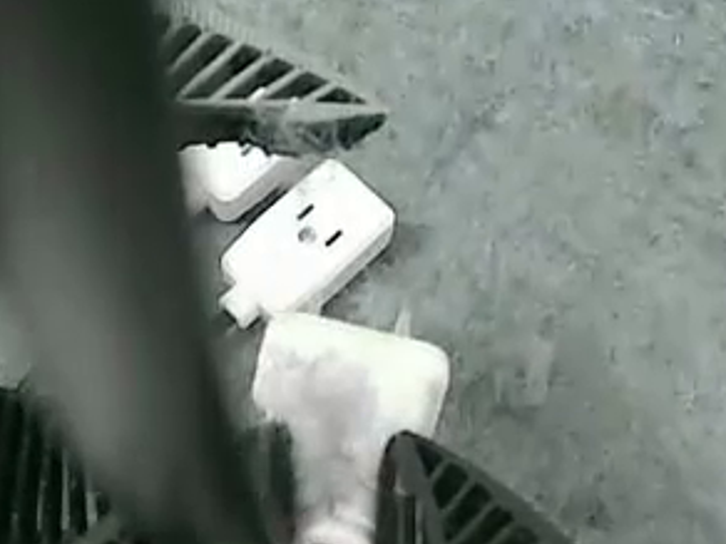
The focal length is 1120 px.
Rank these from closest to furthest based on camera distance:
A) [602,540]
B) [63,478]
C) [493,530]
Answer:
[493,530] < [63,478] < [602,540]

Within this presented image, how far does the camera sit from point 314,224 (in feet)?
1.088

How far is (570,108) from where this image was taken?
36.0cm

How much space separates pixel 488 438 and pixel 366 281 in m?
0.060

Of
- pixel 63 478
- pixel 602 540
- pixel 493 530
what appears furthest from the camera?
pixel 602 540

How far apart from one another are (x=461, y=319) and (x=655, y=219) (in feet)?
0.230

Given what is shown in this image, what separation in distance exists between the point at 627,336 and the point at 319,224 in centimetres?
10.0

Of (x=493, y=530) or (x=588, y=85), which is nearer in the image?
(x=493, y=530)

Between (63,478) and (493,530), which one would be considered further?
(63,478)

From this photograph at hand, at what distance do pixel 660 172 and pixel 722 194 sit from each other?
21 mm

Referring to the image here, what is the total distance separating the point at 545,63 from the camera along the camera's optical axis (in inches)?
14.35

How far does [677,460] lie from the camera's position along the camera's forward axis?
1.083 feet

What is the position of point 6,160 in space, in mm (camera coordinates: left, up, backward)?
(20, 6, -66)

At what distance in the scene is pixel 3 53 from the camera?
0.061m

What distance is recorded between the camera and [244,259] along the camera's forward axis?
33.1cm

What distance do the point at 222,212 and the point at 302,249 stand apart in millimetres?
32

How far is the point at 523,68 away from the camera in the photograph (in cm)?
36.4

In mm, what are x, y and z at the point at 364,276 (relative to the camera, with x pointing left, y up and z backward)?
(0, -2, -345)

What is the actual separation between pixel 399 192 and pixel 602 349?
0.080m

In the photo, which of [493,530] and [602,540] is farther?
[602,540]

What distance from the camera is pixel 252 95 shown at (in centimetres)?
16.2

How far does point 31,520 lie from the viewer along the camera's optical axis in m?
0.145

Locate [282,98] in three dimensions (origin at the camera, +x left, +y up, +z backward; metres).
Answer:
(0.012, 0.025, -0.162)
